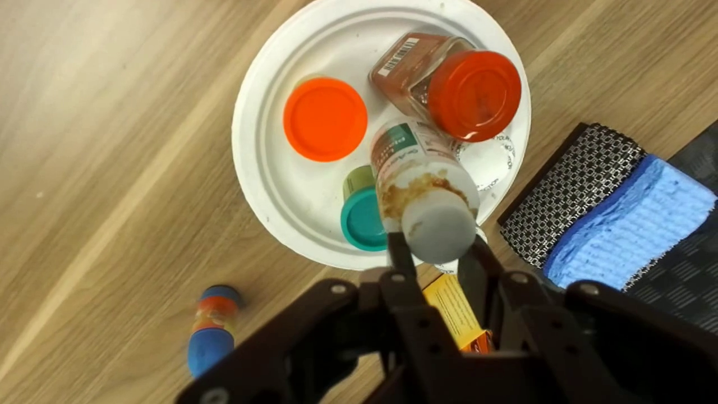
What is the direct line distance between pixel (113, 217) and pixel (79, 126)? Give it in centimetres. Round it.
7 centimeters

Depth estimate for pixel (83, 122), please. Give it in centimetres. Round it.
28 centimeters

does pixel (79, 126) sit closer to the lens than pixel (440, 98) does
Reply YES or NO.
NO

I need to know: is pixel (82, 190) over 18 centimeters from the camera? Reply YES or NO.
YES

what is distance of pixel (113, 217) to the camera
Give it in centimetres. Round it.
32 centimeters

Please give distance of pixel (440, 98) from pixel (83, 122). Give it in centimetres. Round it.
24 centimeters

